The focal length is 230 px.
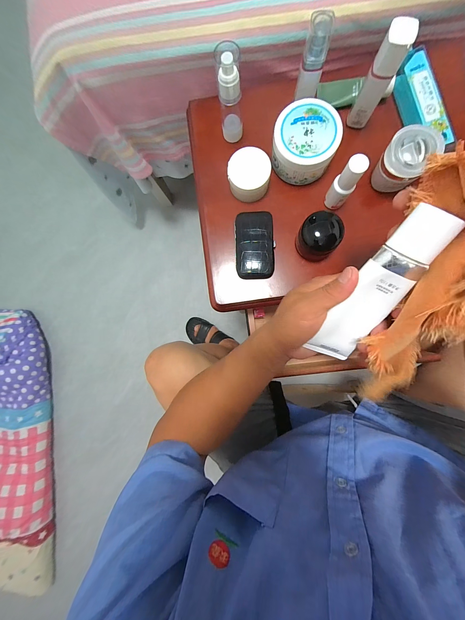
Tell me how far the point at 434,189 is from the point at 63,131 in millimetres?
668

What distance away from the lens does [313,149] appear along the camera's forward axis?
327mm

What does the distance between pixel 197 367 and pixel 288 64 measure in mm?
541

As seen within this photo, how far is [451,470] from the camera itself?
1.050 ft

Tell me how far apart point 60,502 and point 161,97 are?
56.17 inches

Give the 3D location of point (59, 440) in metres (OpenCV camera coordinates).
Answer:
(-0.737, 0.556, 0.972)

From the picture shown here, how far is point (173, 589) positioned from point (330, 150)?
51.3cm

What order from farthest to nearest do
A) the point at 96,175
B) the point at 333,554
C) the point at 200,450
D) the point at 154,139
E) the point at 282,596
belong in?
the point at 96,175 → the point at 154,139 → the point at 200,450 → the point at 333,554 → the point at 282,596

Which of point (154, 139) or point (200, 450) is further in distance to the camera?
point (154, 139)

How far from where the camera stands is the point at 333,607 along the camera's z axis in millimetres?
154

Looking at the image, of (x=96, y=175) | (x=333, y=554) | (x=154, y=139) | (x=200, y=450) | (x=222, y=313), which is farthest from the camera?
(x=222, y=313)

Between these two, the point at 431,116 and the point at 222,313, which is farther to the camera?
the point at 222,313

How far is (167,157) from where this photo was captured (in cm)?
58.2

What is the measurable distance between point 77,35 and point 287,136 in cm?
37.4

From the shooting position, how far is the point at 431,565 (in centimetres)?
17.5

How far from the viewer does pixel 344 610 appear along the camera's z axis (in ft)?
0.494

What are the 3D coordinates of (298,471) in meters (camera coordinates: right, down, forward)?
(0.081, 0.198, 0.280)

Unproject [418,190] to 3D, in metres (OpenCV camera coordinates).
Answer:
(0.159, -0.102, 0.195)

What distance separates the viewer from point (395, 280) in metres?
0.210

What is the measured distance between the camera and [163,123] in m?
0.495

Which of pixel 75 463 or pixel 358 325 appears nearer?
pixel 358 325

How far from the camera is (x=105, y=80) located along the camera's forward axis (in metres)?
0.407

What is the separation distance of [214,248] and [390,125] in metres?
0.356
